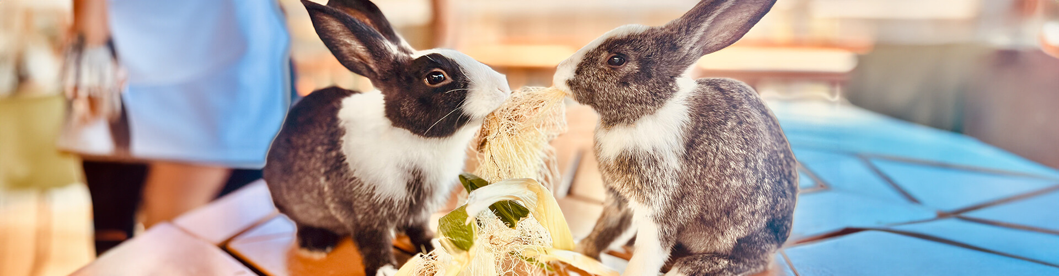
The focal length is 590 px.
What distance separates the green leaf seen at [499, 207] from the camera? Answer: Approx. 39.9 centimeters
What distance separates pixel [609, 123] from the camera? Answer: Approx. 39.5 centimeters
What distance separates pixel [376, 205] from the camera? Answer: Approx. 42.8 centimeters
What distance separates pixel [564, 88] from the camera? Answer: Approx. 39.8 centimeters
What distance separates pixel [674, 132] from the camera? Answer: Approx. 38.3 centimeters
